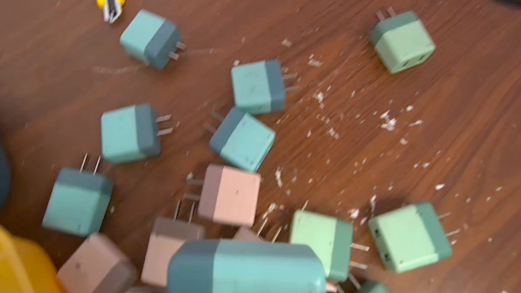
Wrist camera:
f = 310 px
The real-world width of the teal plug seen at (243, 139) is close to 4.6 cm.
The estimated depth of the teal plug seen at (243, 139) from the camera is 26.7 cm.
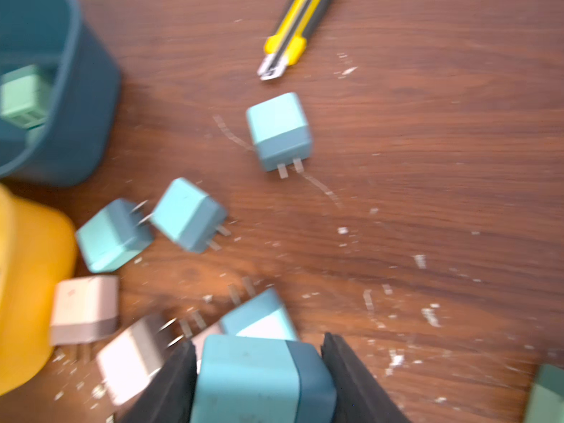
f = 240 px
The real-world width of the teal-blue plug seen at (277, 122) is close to 4.5 cm.
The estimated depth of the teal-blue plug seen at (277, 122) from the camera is 19.4 cm.
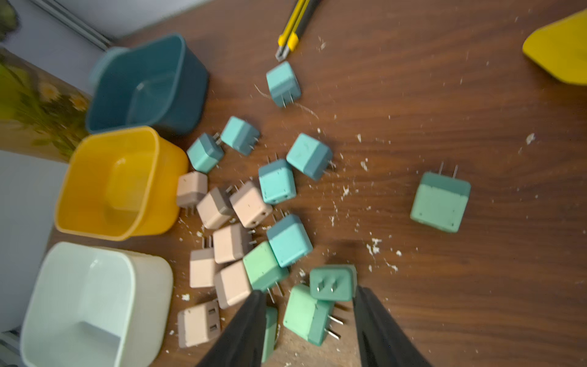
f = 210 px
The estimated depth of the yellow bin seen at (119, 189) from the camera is 43.7 cm.
